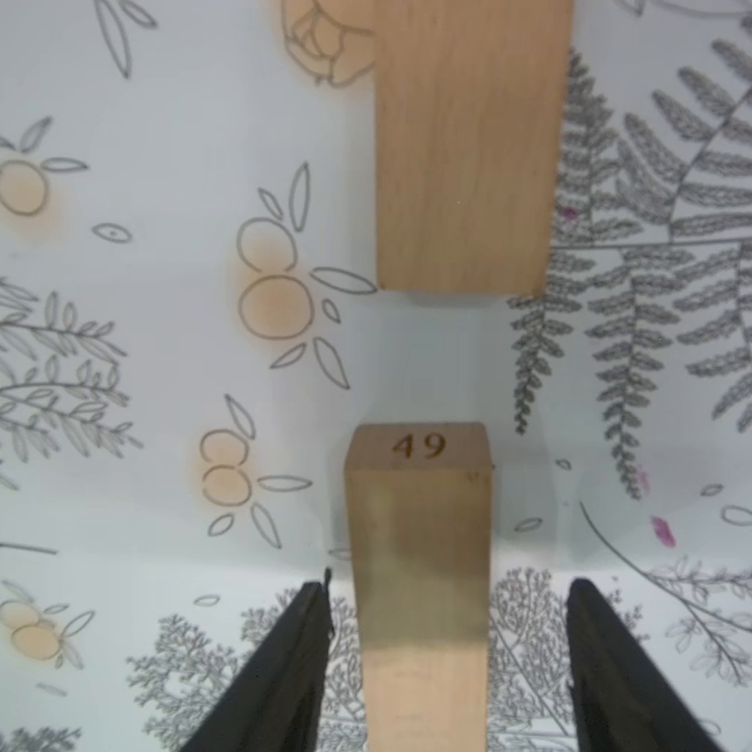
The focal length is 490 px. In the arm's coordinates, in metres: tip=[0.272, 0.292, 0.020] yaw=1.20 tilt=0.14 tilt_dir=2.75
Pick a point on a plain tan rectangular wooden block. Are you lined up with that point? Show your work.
Plain tan rectangular wooden block: at (421, 466)
Where the gripper would land: (443, 606)
Gap right in the image ≈ -0.004 m
Gap up in the image ≈ 0.032 m
Image right, in the arm's axes = (cos(yaw), sin(yaw)) = (cos(1.20), sin(1.20)) = (0.362, 0.932)
Image up, in the arm's axes = (-sin(yaw), cos(yaw)) = (-0.932, 0.362)
Move = gap right × image right + gap up × image up = -0.004 × (0.362, 0.932) + 0.032 × (-0.932, 0.362) = (-0.031, 0.008) m
Goal = tip + move = (0.272, 0.292) + (-0.031, 0.008) = (0.241, 0.300) m
Distance to move = √((-0.031)² + 0.008²) = 0.032 m
Lined up (within 0.02 m)? 0.032 ≥ 0.02, so no
